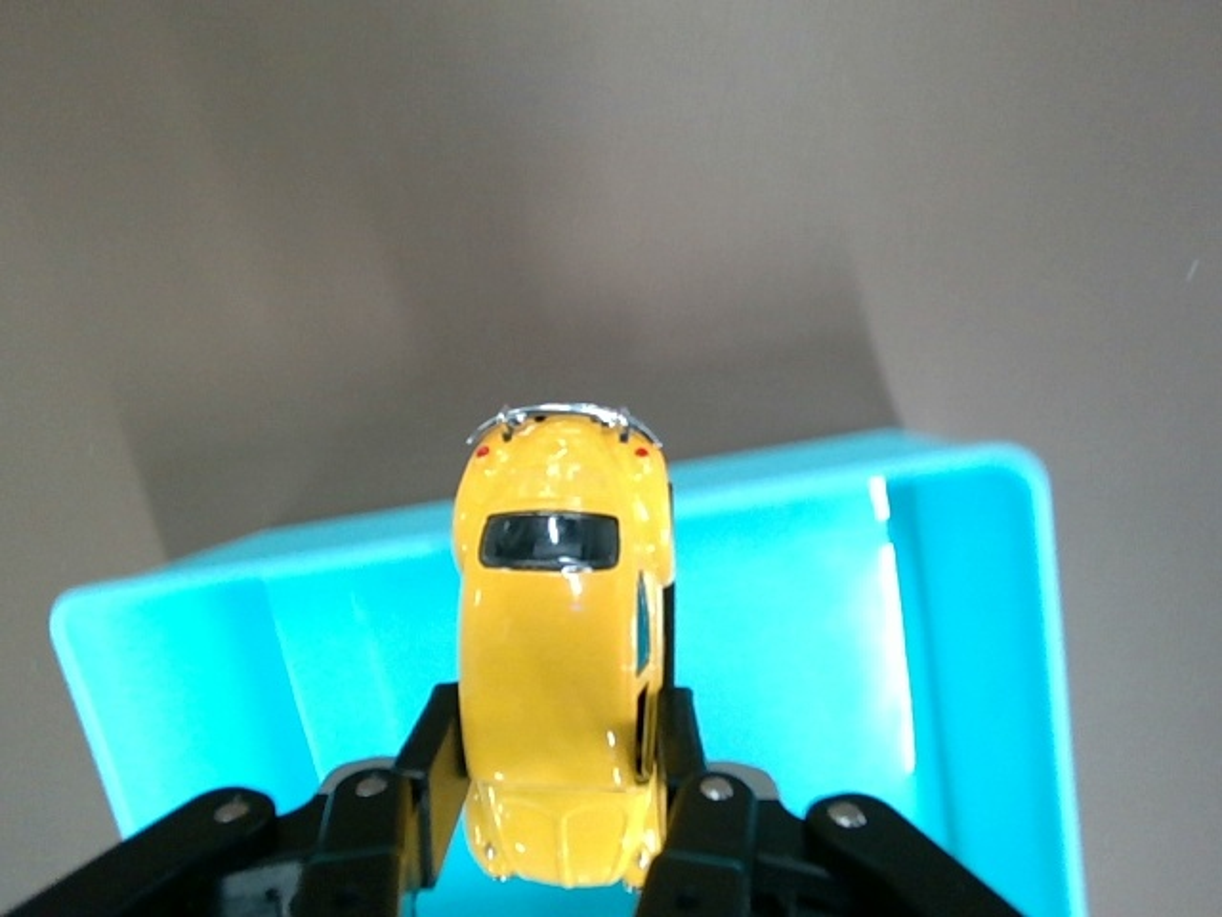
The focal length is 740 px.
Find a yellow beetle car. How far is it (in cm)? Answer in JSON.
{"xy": [562, 505], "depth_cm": 13.9}
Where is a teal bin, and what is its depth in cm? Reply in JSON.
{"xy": [867, 644], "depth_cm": 32.4}
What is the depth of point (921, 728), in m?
0.328
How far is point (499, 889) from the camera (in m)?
0.366
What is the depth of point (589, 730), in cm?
13.9
